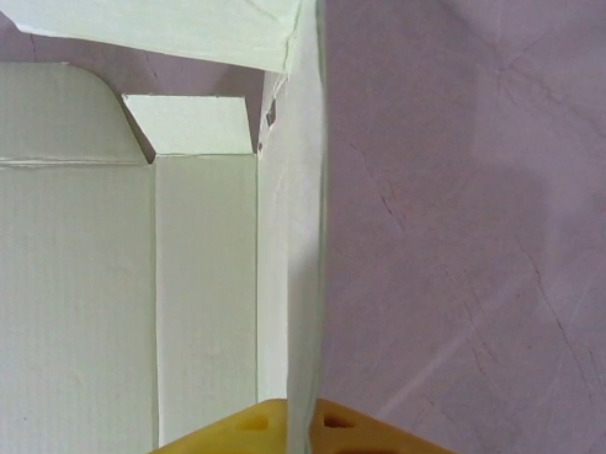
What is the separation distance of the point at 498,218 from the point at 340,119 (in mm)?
73

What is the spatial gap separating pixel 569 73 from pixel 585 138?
0.088ft

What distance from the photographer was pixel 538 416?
192 millimetres

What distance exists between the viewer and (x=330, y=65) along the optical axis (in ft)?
0.625

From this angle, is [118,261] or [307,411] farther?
[118,261]

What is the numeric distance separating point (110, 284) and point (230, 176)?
0.198 feet

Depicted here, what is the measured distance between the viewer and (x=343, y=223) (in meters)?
0.188

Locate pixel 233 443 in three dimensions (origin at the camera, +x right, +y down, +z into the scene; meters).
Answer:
(-0.010, 0.033, 0.071)

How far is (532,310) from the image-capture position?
0.634 feet

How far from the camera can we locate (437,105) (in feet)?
0.634

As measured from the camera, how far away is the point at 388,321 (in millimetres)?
188

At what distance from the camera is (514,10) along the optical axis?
0.647ft

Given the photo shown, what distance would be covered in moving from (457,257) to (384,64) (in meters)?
0.081

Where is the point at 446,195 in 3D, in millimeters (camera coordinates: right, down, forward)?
(56, -12, 192)

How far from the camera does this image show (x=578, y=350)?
0.194 m

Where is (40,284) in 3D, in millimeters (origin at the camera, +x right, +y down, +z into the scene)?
(-98, 22, 176)

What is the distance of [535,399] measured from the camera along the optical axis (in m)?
0.192

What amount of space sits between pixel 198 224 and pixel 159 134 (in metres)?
0.036

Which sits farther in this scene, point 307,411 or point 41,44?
point 41,44

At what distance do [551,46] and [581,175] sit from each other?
5.3cm

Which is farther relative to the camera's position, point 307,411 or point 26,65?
point 26,65
